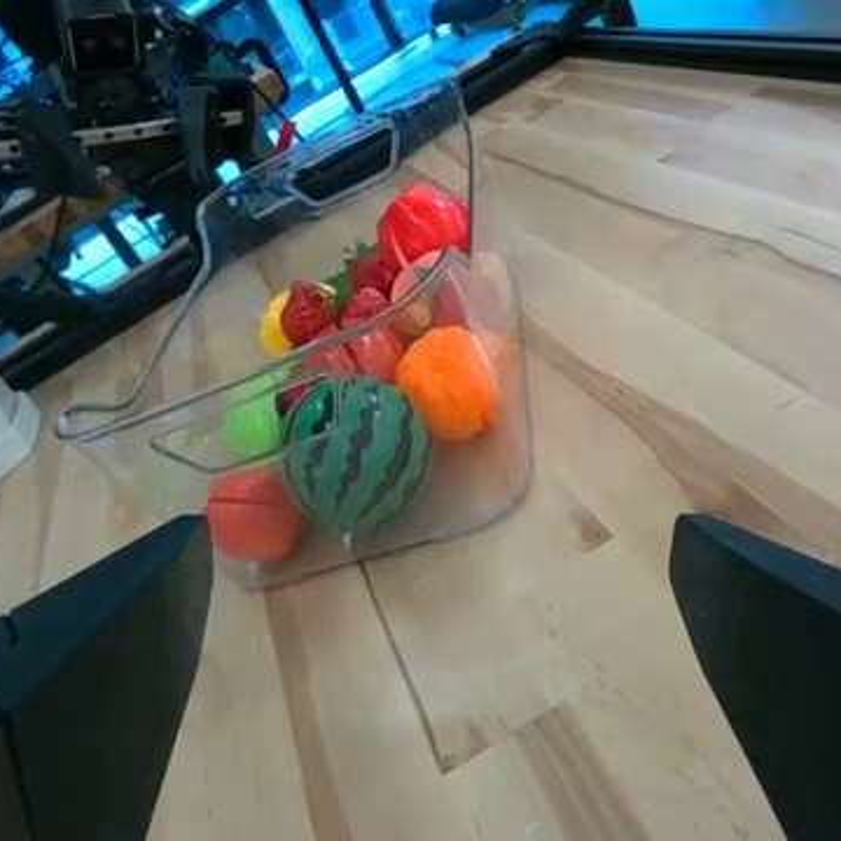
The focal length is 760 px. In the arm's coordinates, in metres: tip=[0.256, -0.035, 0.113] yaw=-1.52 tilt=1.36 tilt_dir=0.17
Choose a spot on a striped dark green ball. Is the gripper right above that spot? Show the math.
Striped dark green ball: at (356, 456)
Going straight down, the gripper lands: below the image
Gap right in the image: about -0.066 m
Gap up in the image: about 0.149 m
Image right, in the arm's axes = (cos(yaw), sin(yaw)) = (cos(-1.52), sin(-1.52)) = (0.051, -0.999)
Image up, in the arm's axes = (-sin(yaw), cos(yaw)) = (0.999, 0.051)
Move = gap right * image right + gap up * image up = -0.066 * (0.051, -0.999) + 0.149 * (0.999, 0.051) = (0.145, 0.074) m
Goal = tip + move = (0.256, -0.035) + (0.145, 0.074) = (0.401, 0.039) m
Distance to move = sqrt(0.145^2 + 0.074^2) = 0.163 m
Lined up (within 0.02 m)? 0.163 >= 0.02, so no
